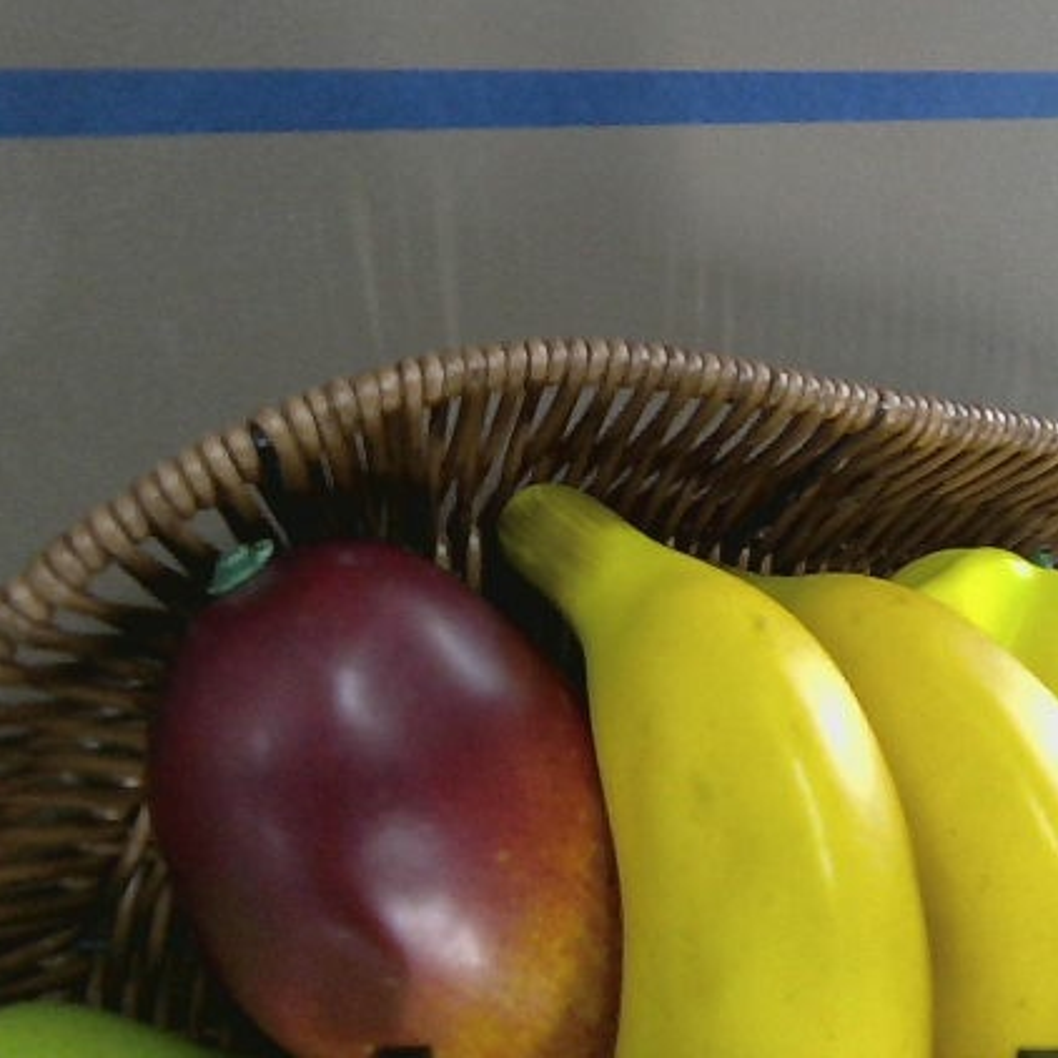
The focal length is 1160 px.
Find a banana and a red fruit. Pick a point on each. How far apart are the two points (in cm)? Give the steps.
Banana: pixel (755, 818), depth ≈ 14.3 cm
Red fruit: pixel (382, 826), depth ≈ 14.5 cm
Offset in the image plane ≈ 4.7 cm
Depth offset = 14.5 - 14.3 = 0.2 cm
Straight-line distance = √(offset in the image plane² + depth offset²) = √(4.7² + 0.2²) = 4.7 cm
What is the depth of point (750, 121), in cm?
22.5
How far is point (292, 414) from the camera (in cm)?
15.6
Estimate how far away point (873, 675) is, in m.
0.170
